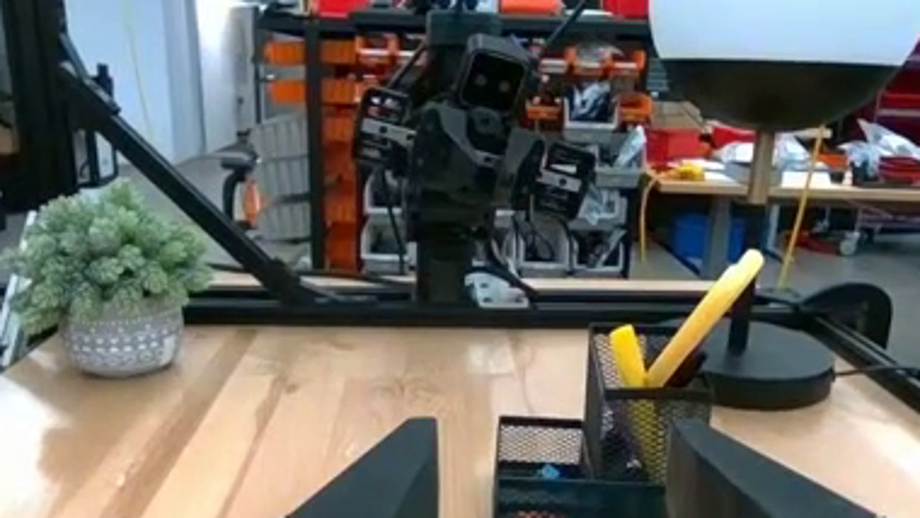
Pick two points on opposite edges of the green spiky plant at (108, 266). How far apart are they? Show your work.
True size ≈ 9.2 cm
Endpoints: (94, 196), (118, 315)
Size in the image = √((118 − 94)² + (315 − 196)²) = 121 px
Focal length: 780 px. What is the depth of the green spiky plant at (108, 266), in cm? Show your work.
Distance = focal length × true size ÷ size in the image = 780 × 9.2 ÷ 121 = 59.3 cm
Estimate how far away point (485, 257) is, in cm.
79.7
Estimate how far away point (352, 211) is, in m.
2.690
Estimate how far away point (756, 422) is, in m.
0.573
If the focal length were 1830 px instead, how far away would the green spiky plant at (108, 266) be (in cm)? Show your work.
Distance = focal length × true size ÷ size in the image = 1830 × 9.2 ÷ 121 = 139.1 cm
